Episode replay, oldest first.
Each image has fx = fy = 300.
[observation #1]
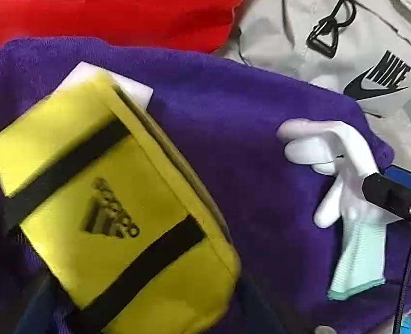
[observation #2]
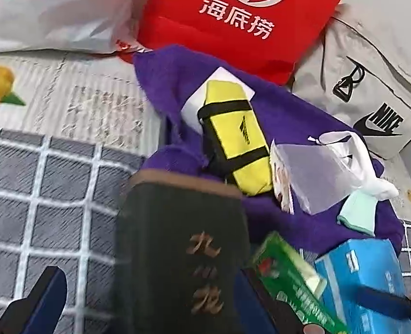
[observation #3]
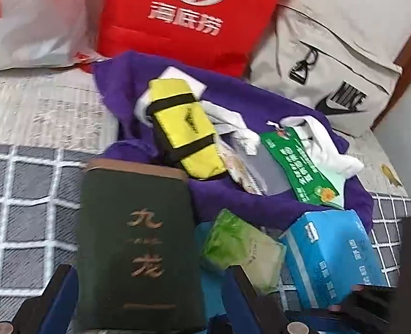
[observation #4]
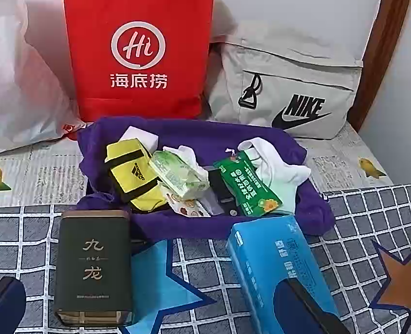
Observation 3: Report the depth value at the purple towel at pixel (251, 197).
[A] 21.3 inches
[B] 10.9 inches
[B] 10.9 inches

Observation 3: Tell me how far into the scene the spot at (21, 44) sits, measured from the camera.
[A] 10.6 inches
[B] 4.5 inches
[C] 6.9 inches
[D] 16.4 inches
[A] 10.6 inches

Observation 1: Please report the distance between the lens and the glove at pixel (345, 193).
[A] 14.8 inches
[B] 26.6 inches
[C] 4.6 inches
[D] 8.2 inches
[D] 8.2 inches

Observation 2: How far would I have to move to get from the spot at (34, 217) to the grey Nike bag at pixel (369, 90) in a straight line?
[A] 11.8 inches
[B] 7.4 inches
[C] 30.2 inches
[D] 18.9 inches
[D] 18.9 inches

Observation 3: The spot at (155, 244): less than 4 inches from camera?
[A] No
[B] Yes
[A] No

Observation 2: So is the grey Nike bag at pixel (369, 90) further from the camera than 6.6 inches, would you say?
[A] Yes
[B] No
[A] Yes

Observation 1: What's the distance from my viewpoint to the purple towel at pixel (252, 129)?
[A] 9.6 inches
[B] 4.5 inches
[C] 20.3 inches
[A] 9.6 inches

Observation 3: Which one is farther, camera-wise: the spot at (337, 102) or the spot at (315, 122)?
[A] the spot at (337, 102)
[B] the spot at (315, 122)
[A] the spot at (337, 102)

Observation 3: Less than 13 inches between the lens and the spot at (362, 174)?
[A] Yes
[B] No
[B] No

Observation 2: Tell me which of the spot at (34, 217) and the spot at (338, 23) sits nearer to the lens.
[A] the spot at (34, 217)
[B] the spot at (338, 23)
[A] the spot at (34, 217)

